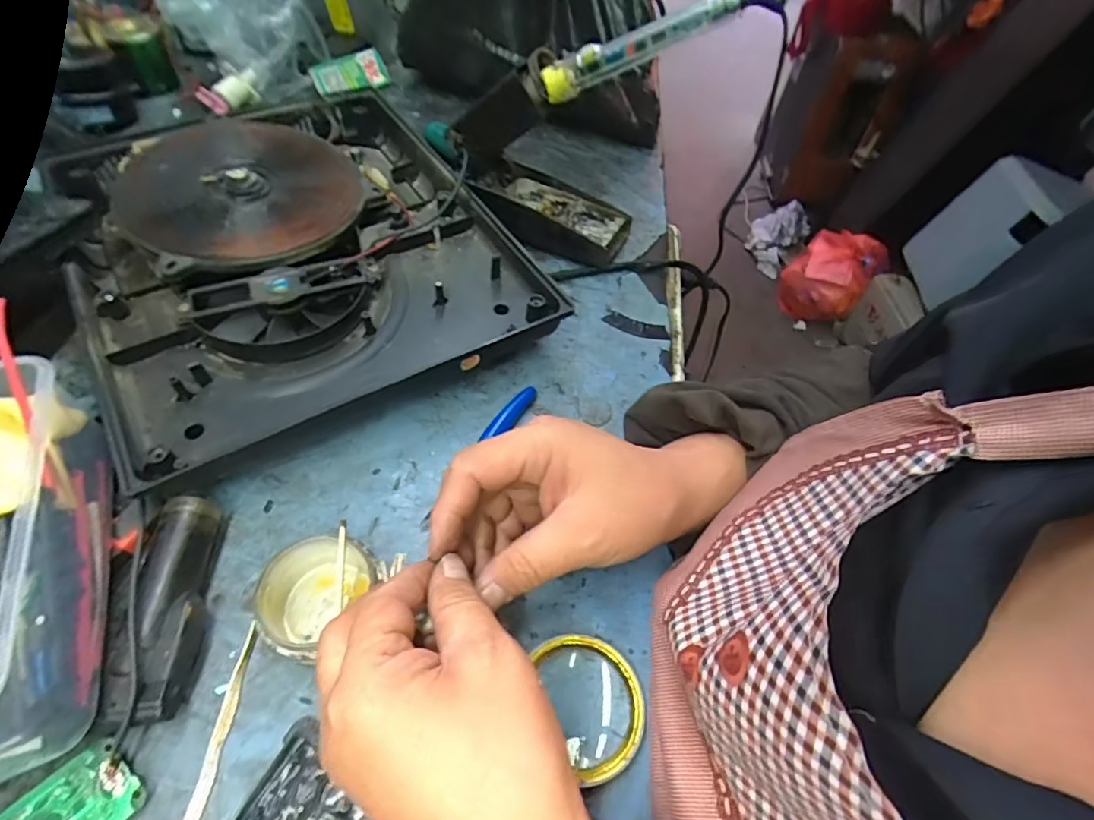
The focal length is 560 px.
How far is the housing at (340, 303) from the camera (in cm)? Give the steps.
Edge pixels: (119, 484), (571, 299)
Physical span ≈ 39.0 cm
Span in the image = √((571 − 119)² + (484 − 299)²) = 488 px
Distance from the camera = focal length × physical span ÷ span in the image = 560 × 39.0 ÷ 488 = 44.8 cm
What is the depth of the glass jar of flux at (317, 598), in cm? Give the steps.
Edge pixels: (351, 539), (268, 644)
Physical span ≈ 7.2 cm
Span in the image = √((351 − 268)² + (644 − 539)²) = 134 px
Distance from the camera = focal length × physical span ÷ span in the image = 560 × 7.2 ÷ 134 = 30.1 cm
